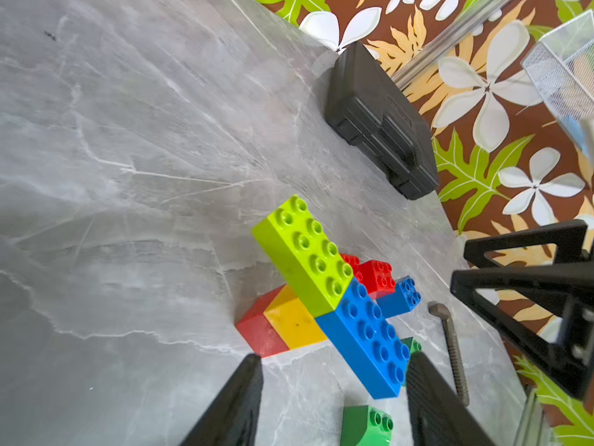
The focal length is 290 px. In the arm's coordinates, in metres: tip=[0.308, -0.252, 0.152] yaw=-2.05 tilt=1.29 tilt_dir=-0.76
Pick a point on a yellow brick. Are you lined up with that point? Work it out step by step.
Yellow brick: pixel (294, 324)
Where the gripper would land if lowered vertically: (166, 415)
Error right in the image ≈ 0.044 m
Error up in the image ≈ 0.045 m
Image right, in the arm's axes = (cos(yaw), sin(yaw)) = (cos(-2.05), sin(-2.05)) = (-0.461, -0.887)
Image up, in the arm's axes = (-sin(yaw), cos(yaw)) = (0.887, -0.461)
Move = error right × image right + error up × image up = 0.044 × (-0.461, -0.887) + 0.045 × (0.887, -0.461) = (0.020, -0.060) m
New position = tip + move = (0.308, -0.252) + (0.020, -0.060) = (0.328, -0.312) m
Length of the move = √(0.020² + (-0.060)²) = 0.063 m
Lined up (within 0.02 m)? 0.063 ≥ 0.02, so no
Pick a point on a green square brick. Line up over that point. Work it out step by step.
Green square brick: pixel (291, 237)
Where the gripper would land if lowered vertically: (166, 415)
Error right in the image ≈ 0.005 m
Error up in the image ≈ 0.070 m
Image right, in the arm's axes = (cos(yaw), sin(yaw)) = (cos(-2.05), sin(-2.05)) = (-0.461, -0.887)
Image up, in the arm's axes = (-sin(yaw), cos(yaw)) = (0.887, -0.461)
Move = error right × image right + error up × image up = 0.005 × (-0.461, -0.887) + 0.070 × (0.887, -0.461) = (0.060, -0.037) m
New position = tip + move = (0.308, -0.252) + (0.060, -0.037) = (0.368, -0.289) m
Length of the move = √(0.060² + (-0.037)²) = 0.070 m
Lined up already (within 0.02 m)? 0.070 ≥ 0.02, so no
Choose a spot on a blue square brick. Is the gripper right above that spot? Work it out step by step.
Blue square brick: pixel (358, 330)
Where the gripper would land if lowered vertically: (166, 415)
Error right in the image ≈ 0.061 m
Error up in the image ≈ 0.036 m
Image right, in the arm's axes = (cos(yaw), sin(yaw)) = (cos(-2.05), sin(-2.05)) = (-0.461, -0.887)
Image up, in the arm's axes = (-sin(yaw), cos(yaw)) = (0.887, -0.461)
Move = error right × image right + error up × image up = 0.061 × (-0.461, -0.887) + 0.036 × (0.887, -0.461) = (0.004, -0.071) m
New position = tip + move = (0.308, -0.252) + (0.004, -0.071) = (0.312, -0.323) m
Length of the move = √(0.004² + (-0.071)²) = 0.071 m
Lined up (within 0.02 m)? 0.071 ≥ 0.02, so no
